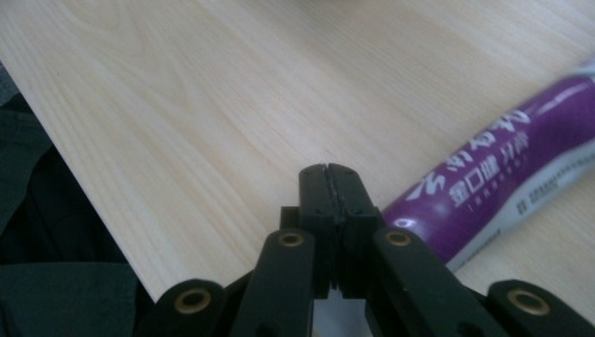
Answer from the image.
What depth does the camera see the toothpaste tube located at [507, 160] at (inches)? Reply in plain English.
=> About 4.6 in from the camera.
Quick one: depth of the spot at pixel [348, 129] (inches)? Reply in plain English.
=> The spot at pixel [348, 129] sits about 5.7 in away.
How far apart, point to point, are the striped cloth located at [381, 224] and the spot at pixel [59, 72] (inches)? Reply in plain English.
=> This image doesn't seem to have a striped cloth in it.
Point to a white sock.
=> No white sock in view, so I can't say.
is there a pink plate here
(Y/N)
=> N.
